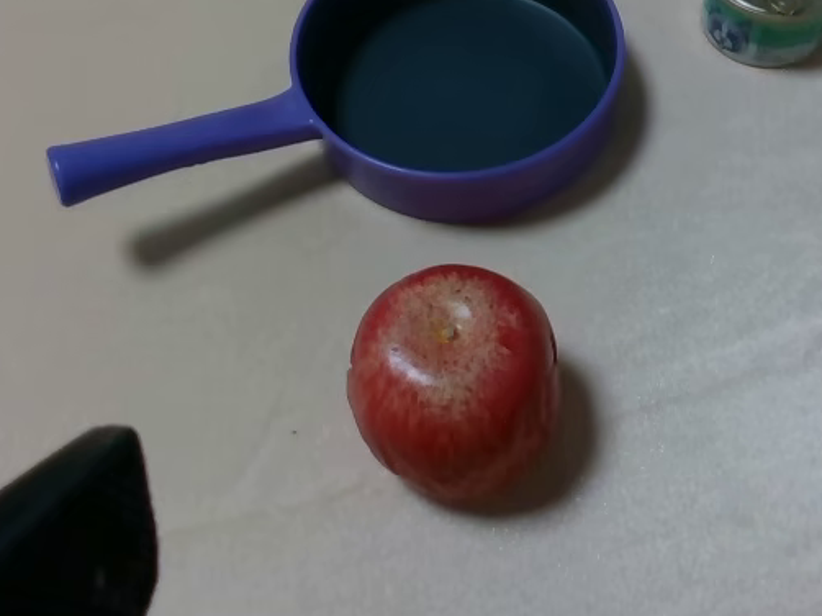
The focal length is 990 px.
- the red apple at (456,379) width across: 7 centimetres
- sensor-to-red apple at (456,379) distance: 32 centimetres
